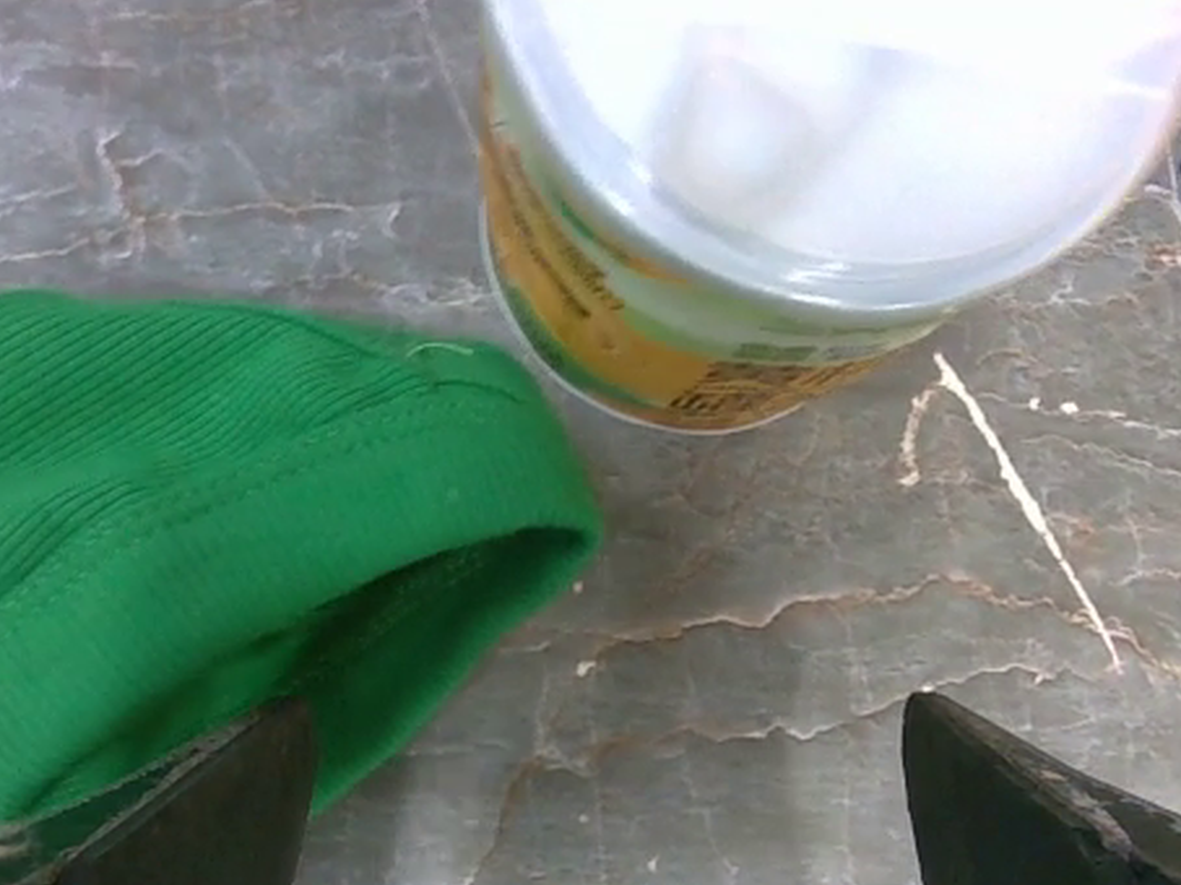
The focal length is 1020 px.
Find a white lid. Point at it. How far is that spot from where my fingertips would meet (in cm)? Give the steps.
Where the fingertips would meet: at (602, 721), depth ≈ 14.9 cm
White lid: at (838, 136), depth ≈ 10.0 cm
Forward = object depth - fingertip depth = 10.0 - 14.9 = -4.9 cm
Right of the fingertips ≈ 2.4 cm
Down from the fingertips ≈ -6.4 cm
Total distance = √(forward² + right² + down²) = √((-4.9)² + 2.4² + (-6.4)²) = 8.4 cm
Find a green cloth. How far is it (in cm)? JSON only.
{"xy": [79, 527], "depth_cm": 12.3}
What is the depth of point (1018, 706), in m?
0.189
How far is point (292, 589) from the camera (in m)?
0.127
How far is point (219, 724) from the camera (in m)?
0.134
